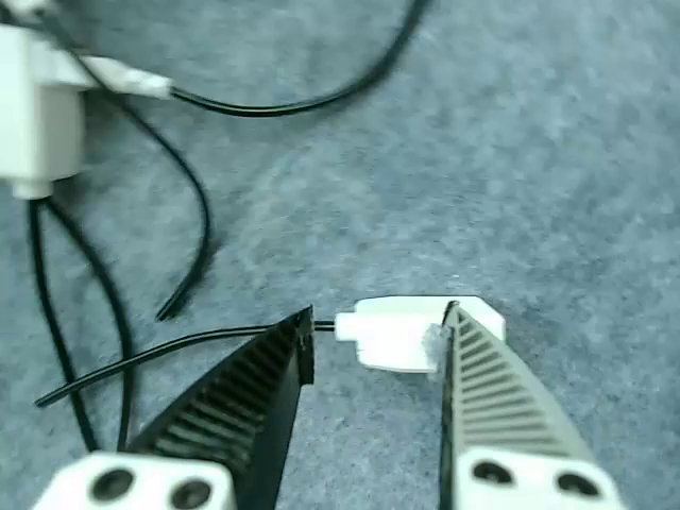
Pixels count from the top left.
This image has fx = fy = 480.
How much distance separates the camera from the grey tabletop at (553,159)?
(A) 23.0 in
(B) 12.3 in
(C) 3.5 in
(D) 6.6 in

(D) 6.6 in

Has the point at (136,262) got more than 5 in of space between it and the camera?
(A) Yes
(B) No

(A) Yes

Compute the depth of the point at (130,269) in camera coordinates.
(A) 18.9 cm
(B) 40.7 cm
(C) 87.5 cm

(A) 18.9 cm

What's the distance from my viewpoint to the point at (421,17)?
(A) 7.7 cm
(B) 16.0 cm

(B) 16.0 cm

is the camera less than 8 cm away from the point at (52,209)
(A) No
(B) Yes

(A) No

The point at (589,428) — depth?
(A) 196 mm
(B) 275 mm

(A) 196 mm

